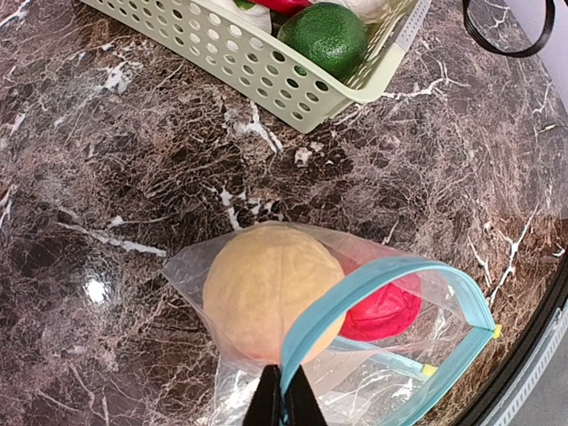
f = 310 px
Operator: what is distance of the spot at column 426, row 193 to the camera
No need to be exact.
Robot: The depth is 10 inches.
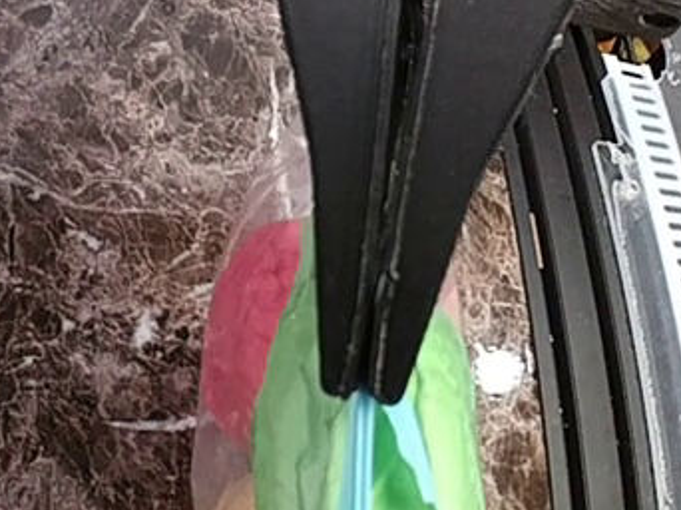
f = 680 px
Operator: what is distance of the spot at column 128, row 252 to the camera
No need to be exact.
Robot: The depth is 11 inches.
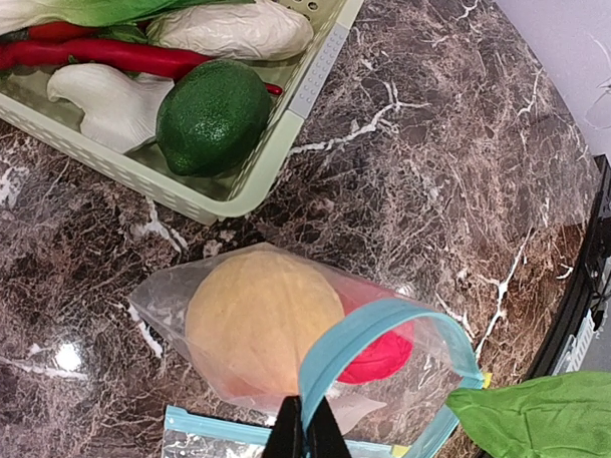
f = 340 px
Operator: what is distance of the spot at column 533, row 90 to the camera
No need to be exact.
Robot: The depth is 17 inches.
